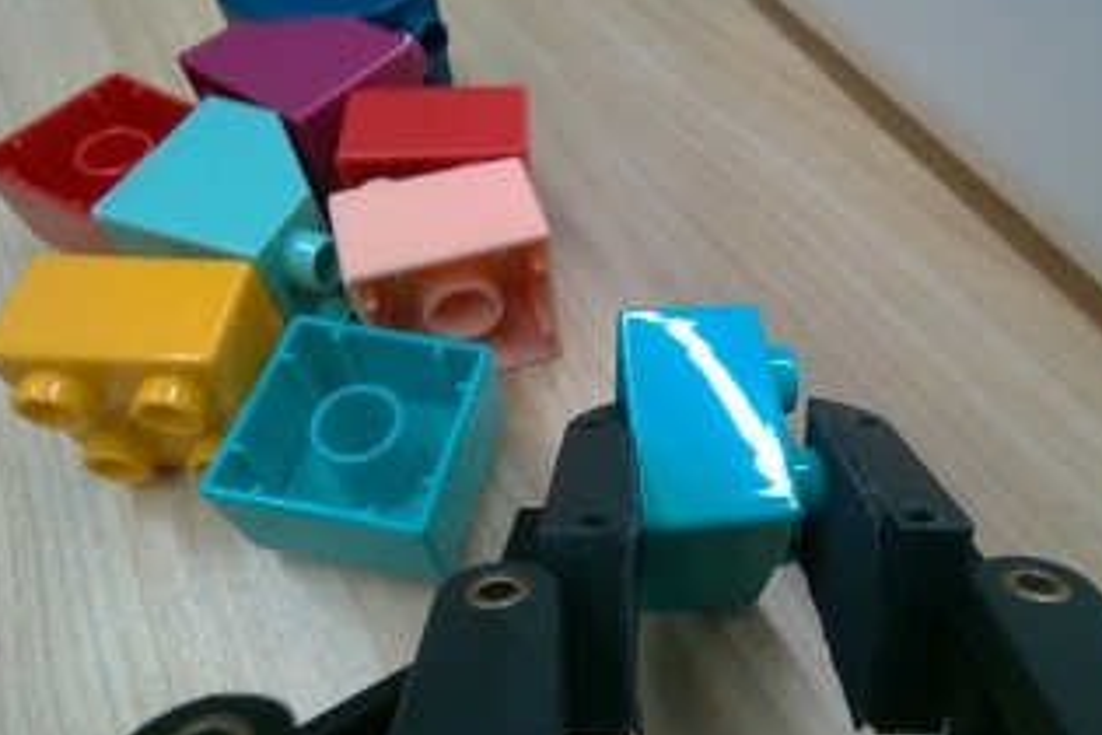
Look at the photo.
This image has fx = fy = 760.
From this photo, how wide is the yellow brick at column 127, row 351?
[A] 1.7 cm [B] 3.4 cm

[B]

Which sits further from the lens, the turquoise brick at column 708, row 449 or the pink brick at column 449, row 257?
[A] the turquoise brick [B] the pink brick

[B]

